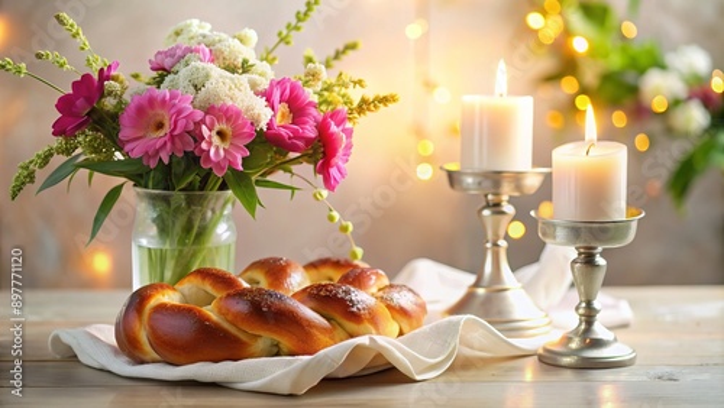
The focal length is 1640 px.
> From this vantage point, how far off is the white linen napkin seen at (x=361, y=352)?
1.44 meters
> So how far is the silver candlestick holder seen at (x=495, y=266) from the white candle seen at (x=590, y=178)?
0.19 meters
> Give me the range from the camera to the yellow flower sprig seen at (x=342, y=223).
1.62 meters
> Where along the depth axis is the braided challah bread seen at (x=264, y=313), counting from the camera?
1.41 meters
> how far away is point (x=123, y=128) from the camera in this shot
1.47 meters
> Which of the silver candlestick holder seen at (x=495, y=266) and point (x=162, y=321) is the camera farther from?
The silver candlestick holder seen at (x=495, y=266)
